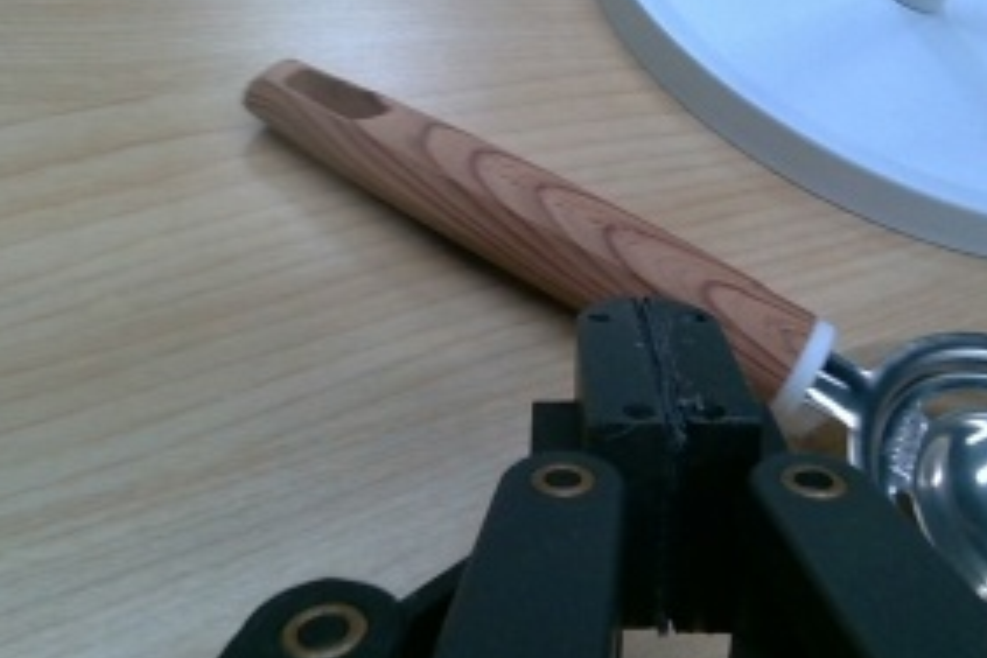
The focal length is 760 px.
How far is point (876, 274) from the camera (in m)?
0.174
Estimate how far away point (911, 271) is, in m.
0.178
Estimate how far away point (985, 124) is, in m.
0.210
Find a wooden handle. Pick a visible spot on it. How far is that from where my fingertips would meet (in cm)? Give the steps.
Where the fingertips would meet: at (632, 394), depth ≈ 11.2 cm
Wooden handle: at (516, 215), depth ≈ 13.5 cm
Forward = object depth − fingertip depth = 13.5 − 11.2 = 2.3 cm
Right of the fingertips ≈ -1.9 cm
Down from the fingertips ≈ -3.0 cm
Distance = √(forward² + right² + down²) = √(2.3² + (-1.9)² + (-3.0)²) = 4.2 cm
